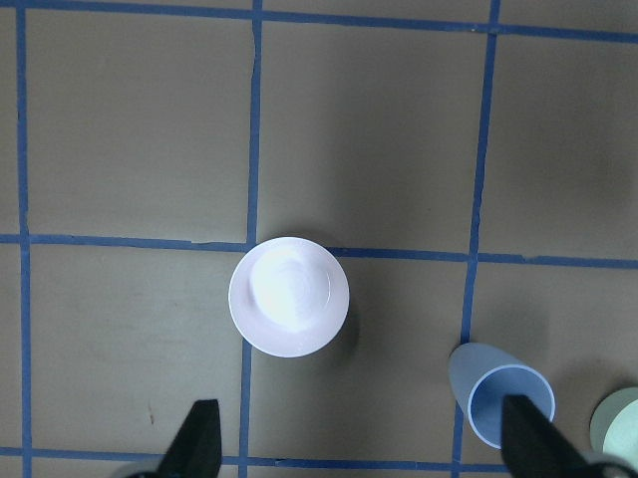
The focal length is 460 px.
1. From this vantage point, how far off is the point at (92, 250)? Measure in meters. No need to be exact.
0.49
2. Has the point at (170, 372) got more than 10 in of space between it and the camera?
Yes.
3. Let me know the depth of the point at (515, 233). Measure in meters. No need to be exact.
0.50
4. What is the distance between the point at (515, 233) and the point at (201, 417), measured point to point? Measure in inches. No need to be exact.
17
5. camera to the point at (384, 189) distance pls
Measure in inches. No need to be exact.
19
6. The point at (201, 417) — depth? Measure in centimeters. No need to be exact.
13
